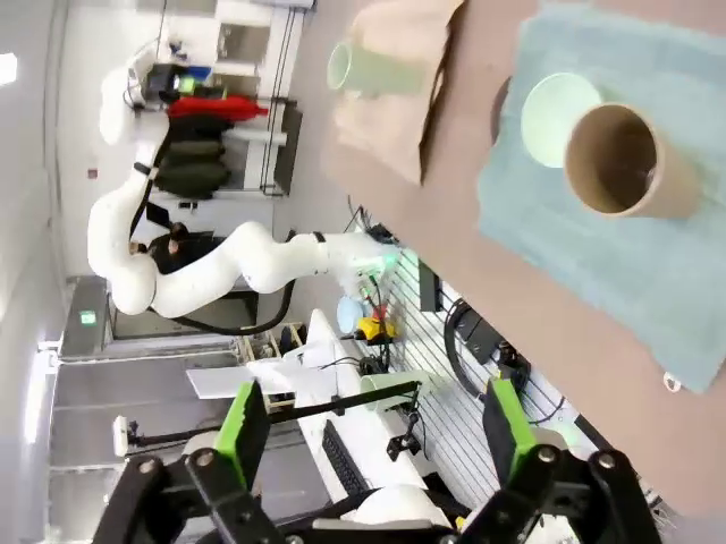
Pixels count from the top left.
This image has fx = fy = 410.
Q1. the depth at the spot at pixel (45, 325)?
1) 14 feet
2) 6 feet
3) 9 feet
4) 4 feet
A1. 3)

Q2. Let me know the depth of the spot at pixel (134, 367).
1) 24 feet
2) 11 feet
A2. 2)

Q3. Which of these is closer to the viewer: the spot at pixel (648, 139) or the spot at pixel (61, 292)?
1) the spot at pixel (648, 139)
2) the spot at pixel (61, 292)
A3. 1)

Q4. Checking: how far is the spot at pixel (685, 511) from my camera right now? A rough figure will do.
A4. 1 foot

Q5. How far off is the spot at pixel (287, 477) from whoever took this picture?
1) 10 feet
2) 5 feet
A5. 1)

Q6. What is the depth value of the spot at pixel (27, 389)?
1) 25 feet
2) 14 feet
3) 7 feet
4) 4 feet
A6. 3)

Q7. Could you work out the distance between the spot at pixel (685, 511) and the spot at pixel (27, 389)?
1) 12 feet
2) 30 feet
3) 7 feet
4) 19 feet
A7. 1)

